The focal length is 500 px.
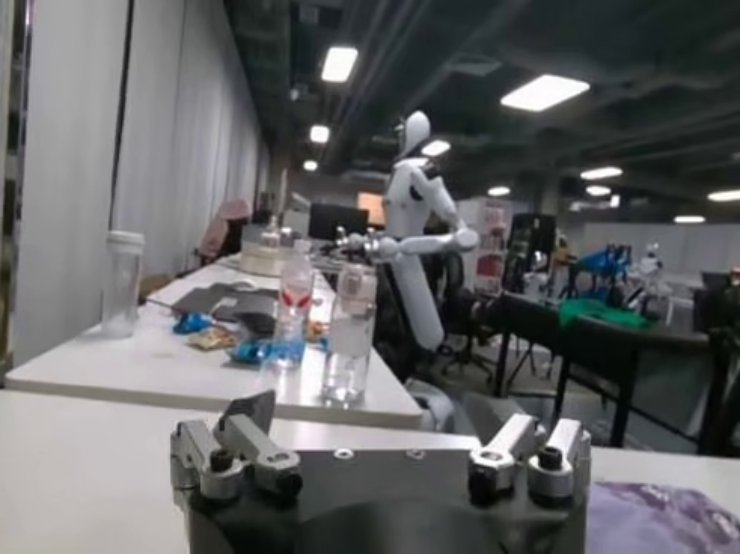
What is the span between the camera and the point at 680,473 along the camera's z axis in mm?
663

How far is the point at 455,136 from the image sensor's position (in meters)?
8.214

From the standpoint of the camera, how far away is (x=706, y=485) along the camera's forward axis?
0.637 metres

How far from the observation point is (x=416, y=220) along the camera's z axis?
236.9 centimetres

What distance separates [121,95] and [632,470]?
313.0 centimetres

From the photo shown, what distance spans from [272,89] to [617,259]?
18.947 ft

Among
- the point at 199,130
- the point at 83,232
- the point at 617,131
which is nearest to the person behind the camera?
the point at 83,232

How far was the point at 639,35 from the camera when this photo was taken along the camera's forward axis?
5490 mm

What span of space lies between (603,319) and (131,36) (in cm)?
310.9

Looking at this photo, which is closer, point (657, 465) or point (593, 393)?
point (657, 465)

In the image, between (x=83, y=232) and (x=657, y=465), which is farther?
(x=83, y=232)

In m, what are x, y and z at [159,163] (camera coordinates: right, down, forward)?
(-1.627, -0.874, 3.732)

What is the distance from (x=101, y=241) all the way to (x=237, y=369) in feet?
7.924

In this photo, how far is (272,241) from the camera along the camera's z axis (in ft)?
7.441

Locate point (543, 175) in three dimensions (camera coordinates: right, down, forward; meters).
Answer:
(2.718, -1.601, 8.027)

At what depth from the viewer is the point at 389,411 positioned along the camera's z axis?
2.385 ft

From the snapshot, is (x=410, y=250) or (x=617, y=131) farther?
(x=617, y=131)

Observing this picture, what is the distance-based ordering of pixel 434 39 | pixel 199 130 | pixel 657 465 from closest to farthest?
pixel 657 465 < pixel 199 130 < pixel 434 39

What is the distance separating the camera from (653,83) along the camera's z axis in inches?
245.06

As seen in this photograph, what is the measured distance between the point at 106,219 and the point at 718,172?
8.528 metres

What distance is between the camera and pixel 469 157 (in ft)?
26.934

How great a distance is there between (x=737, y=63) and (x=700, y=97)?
77.9 cm

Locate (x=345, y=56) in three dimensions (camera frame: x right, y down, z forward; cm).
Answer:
(-30.5, -269.6, 609.4)
